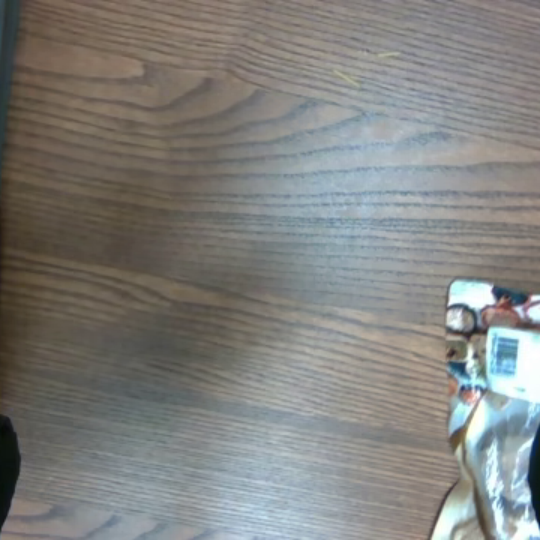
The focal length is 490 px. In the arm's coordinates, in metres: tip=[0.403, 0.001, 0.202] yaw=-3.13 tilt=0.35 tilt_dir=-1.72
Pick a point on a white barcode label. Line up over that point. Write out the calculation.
White barcode label: pixel (533, 360)
Spot straight below the gripper: (246, 288)
Gap right in the picture ~ 0.184 m
Gap up in the picture ~ -0.044 m
Picture right, in the arm's axes = (cos(yaw), sin(yaw)) = (cos(-3.13), sin(-3.13)) = (-1.000, -0.012)
Picture up, in the arm's axes = (-sin(yaw), cos(yaw)) = (0.012, -1.000)
Move = gap right * picture right + gap up * picture up = 0.184 * (-1.000, -0.012) + (-0.044) * (0.012, -1.000) = (-0.185, 0.042) m
Target = tip + move = (0.403, 0.001) + (-0.185, 0.042) = (0.218, 0.043) m
Length of the move = sqrt((-0.185)**2 + 0.042**2) = 0.190 m
Lined up already (within 0.02 m)? 0.190 >= 0.02, so no
